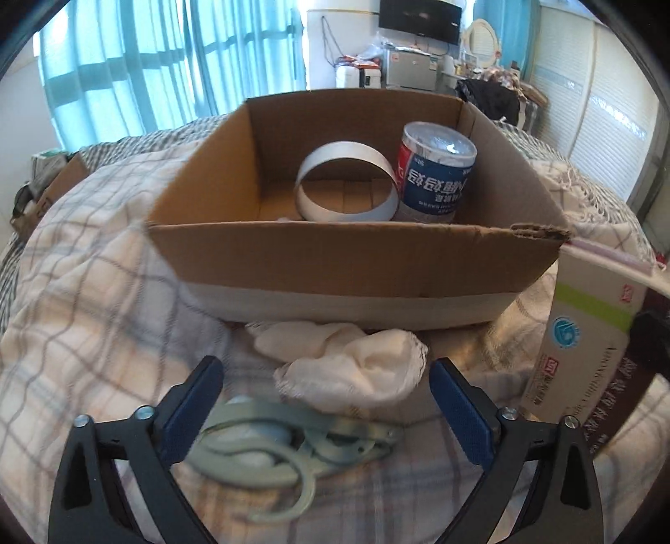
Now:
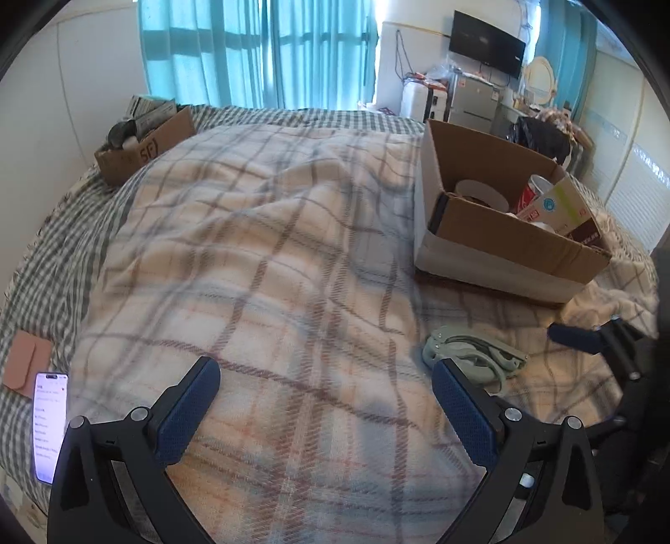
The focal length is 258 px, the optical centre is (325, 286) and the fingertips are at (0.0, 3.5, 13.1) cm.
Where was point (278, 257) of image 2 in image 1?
[66, 332]
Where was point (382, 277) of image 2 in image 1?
[158, 338]
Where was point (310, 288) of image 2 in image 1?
[71, 366]
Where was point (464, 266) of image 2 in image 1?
[249, 310]
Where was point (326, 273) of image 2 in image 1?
[103, 342]
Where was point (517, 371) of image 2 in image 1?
[375, 454]
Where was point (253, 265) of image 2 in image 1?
[42, 347]
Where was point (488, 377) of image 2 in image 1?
[286, 479]
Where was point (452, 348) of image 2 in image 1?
[220, 440]
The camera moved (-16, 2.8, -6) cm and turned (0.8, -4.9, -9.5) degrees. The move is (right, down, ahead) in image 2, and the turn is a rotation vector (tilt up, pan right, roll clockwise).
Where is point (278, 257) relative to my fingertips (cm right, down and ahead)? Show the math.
Match in image 1: (66, 332)
Lens distortion: too large to triangulate
Depth by eye ≈ 19.7 cm
Right of the camera = (x - centre x) × depth / focal length = (278 - 325) × 19.7 / 258 = -3.6 cm
Down from the camera = (y - centre y) × depth / focal length = (257 - 286) × 19.7 / 258 = -2.2 cm
Offset = (right, down, depth) - fingertips = (-3.6, -2.2, 19.7) - (0.0, 3.5, 13.1) = (-3.6, -5.7, 6.6) cm
If I closed now, would that point be between the fingertips? no
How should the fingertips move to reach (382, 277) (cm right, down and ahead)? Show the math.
Match in image 1: (158, 338)
Lens distortion: too large to triangulate
Depth by eye ≈ 22.2 cm
Right of the camera = (x - centre x) × depth / focal length = (382 - 325) × 22.2 / 258 = 4.9 cm
Down from the camera = (y - centre y) × depth / focal length = (277 - 286) × 22.2 / 258 = -0.8 cm
Offset = (right, down, depth) - fingertips = (4.9, -0.8, 22.2) - (0.0, 3.5, 13.1) = (4.9, -4.3, 9.1) cm
If I closed now, would that point be between the fingertips? no
